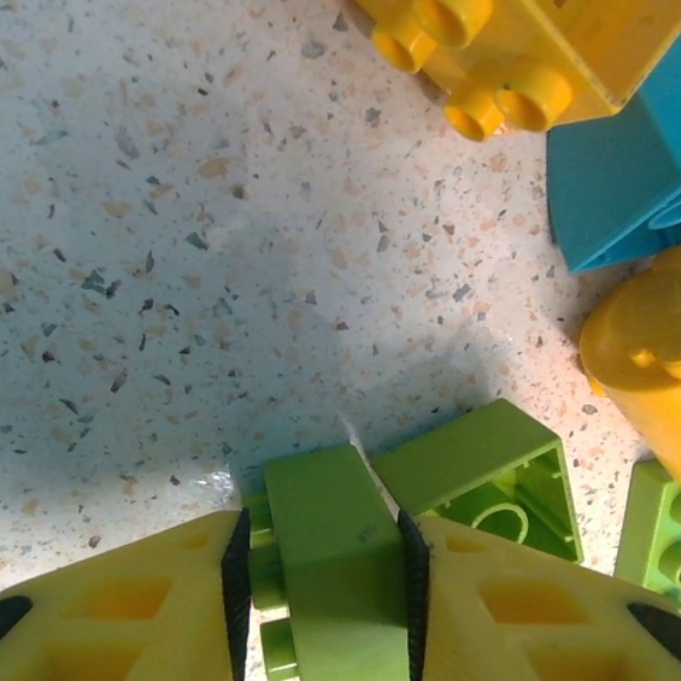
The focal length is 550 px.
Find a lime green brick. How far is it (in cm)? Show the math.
Position in the image: (336, 535)
Edge pixels: (252, 573), (402, 560)
Size in the image = √((402 - 252)² + (573 - 560)²) = 151 px
True size ≈ 2.3 cm
Distance from the camera = focal length · true size / size in the image = 550 · 2.3 / 151 = 8.4 cm
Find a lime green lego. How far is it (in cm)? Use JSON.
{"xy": [487, 471], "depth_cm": 9.6}
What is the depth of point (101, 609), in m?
0.066
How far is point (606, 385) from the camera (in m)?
0.109
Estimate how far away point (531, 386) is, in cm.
12.3
